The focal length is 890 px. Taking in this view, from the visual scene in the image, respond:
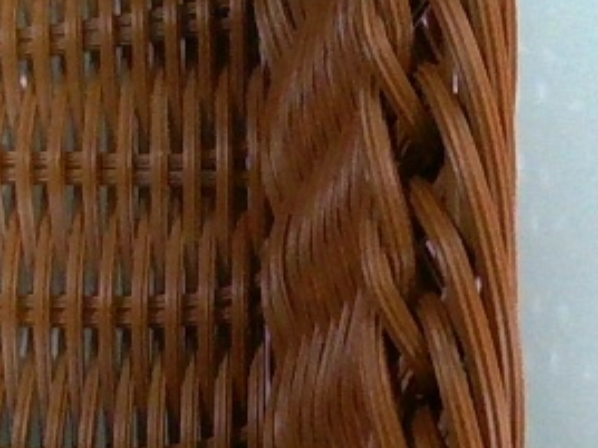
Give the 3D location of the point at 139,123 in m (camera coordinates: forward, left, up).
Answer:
(0.164, 0.028, 0.017)

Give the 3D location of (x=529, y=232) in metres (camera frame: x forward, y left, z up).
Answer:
(0.165, -0.043, -0.002)

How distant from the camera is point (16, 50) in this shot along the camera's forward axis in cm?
17.0

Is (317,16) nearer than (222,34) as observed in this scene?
Yes

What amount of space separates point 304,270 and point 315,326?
0.011 m

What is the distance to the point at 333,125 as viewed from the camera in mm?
105

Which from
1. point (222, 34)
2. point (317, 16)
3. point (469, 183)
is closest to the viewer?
point (469, 183)

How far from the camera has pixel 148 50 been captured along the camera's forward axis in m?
0.166

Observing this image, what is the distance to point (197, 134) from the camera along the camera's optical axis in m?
0.161

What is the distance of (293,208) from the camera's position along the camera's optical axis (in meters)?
0.133

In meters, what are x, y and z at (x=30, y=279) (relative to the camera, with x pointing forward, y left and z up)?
(0.158, 0.047, -0.010)

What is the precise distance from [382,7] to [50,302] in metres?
0.091

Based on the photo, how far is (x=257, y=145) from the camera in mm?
157

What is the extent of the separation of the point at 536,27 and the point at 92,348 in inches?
4.08

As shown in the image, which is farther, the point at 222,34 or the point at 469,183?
the point at 222,34

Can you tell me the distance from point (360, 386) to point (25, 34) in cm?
11.5

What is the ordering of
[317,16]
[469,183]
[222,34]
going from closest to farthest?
[469,183], [317,16], [222,34]

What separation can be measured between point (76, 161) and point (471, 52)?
0.095 metres

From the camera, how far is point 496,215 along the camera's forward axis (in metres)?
0.083

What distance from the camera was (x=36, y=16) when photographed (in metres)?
0.171

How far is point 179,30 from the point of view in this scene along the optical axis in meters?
0.166
